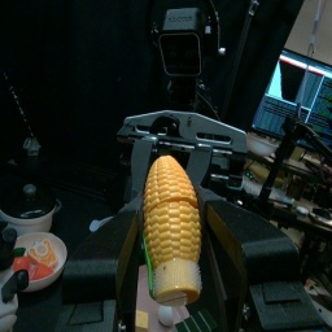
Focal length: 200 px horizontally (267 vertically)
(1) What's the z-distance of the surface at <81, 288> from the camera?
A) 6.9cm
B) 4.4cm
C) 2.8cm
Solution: A
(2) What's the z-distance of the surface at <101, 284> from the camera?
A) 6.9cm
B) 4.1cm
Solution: A
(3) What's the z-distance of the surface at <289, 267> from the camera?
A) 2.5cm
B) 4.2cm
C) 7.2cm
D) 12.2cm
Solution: C
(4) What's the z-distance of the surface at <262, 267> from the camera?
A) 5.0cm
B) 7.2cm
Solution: B
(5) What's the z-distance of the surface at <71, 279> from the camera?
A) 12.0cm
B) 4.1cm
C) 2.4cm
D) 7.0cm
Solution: D
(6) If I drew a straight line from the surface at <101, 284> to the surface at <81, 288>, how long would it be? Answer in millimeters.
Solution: 7mm
